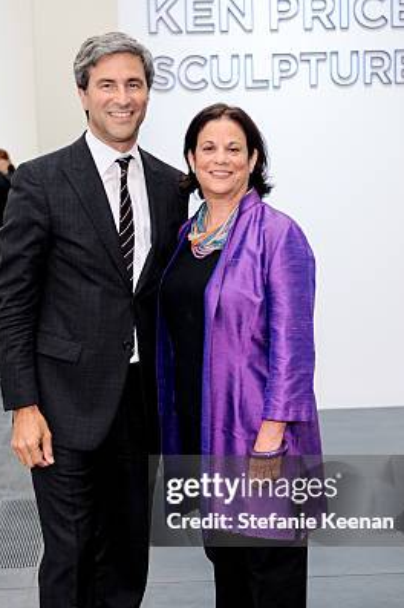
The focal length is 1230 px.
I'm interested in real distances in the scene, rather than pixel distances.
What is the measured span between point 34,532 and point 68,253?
2.32 meters

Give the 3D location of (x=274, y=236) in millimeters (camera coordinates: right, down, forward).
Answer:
(172, -159, 2899)

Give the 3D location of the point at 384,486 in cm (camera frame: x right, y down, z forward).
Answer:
(80, 80, 534)

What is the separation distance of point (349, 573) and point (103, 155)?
6.62ft

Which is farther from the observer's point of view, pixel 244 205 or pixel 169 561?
pixel 169 561

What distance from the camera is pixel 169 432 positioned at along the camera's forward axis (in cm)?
313

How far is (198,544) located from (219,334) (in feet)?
6.35

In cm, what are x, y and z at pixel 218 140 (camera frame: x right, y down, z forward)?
(4, -39, 295)

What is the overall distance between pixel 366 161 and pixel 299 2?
3.13ft

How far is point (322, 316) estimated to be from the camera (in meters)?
7.03

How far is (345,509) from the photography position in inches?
200

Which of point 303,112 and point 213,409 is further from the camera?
point 303,112

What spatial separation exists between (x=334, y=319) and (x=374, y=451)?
1216mm

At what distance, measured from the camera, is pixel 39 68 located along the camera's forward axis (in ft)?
24.4

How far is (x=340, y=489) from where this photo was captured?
5.34 m

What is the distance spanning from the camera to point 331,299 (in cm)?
702

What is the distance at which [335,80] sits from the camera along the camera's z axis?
22.6 ft

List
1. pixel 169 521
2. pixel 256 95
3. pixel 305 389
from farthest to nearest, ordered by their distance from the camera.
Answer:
pixel 256 95, pixel 169 521, pixel 305 389

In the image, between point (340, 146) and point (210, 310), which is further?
point (340, 146)

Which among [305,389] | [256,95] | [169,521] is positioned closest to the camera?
[305,389]

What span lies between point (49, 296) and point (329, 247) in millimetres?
4173

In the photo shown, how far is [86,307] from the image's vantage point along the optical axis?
9.67 feet

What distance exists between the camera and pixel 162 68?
22.4ft
